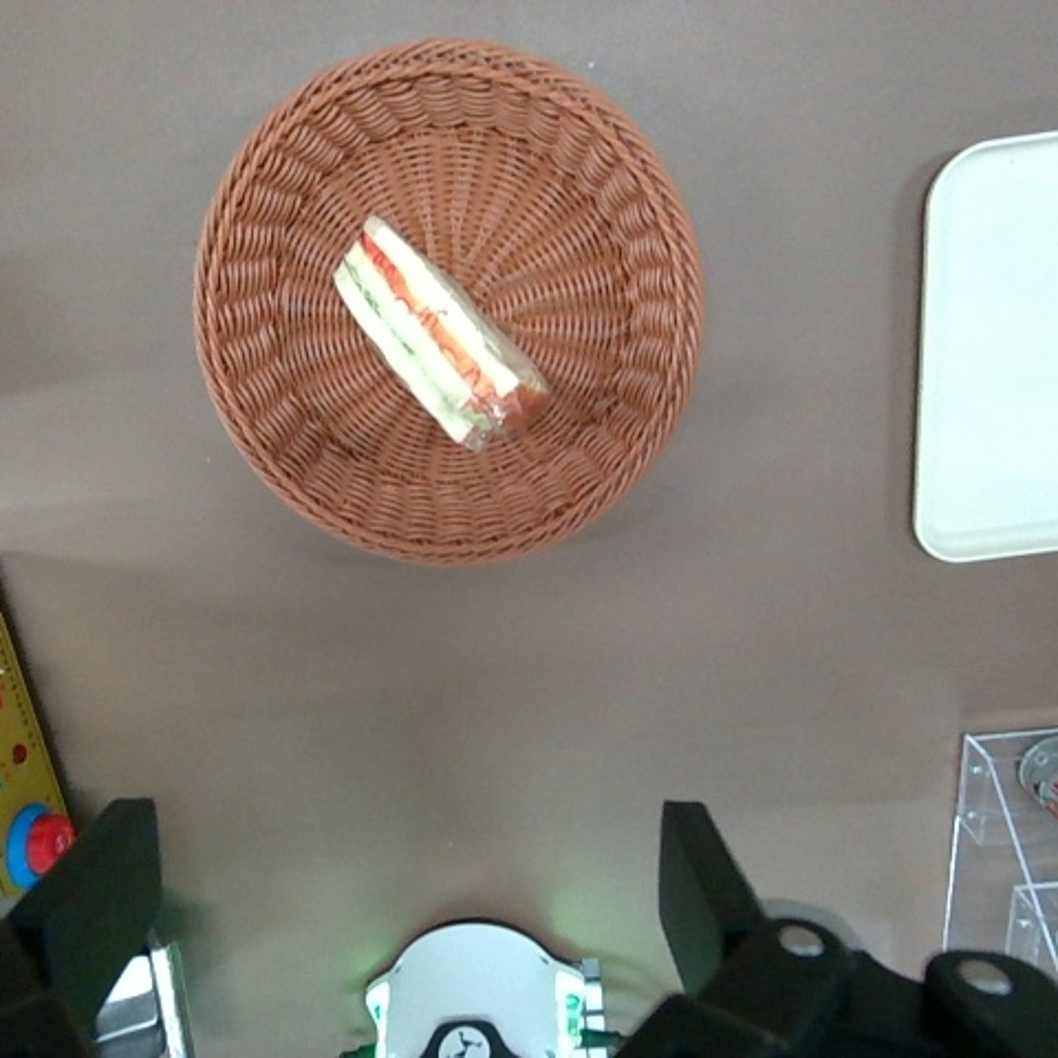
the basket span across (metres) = 0.289
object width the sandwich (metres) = 0.055
